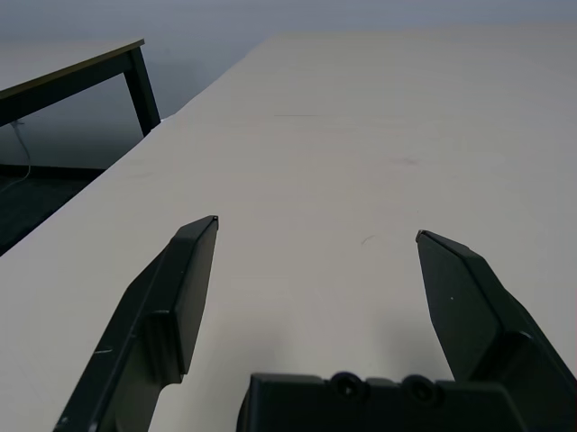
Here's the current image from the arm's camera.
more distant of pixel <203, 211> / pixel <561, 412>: pixel <203, 211>
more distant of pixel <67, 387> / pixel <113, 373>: pixel <67, 387>
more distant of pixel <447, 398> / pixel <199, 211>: pixel <199, 211>
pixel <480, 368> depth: 0.084 m
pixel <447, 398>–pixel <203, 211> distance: 0.217 m
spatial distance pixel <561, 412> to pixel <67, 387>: 0.173 m
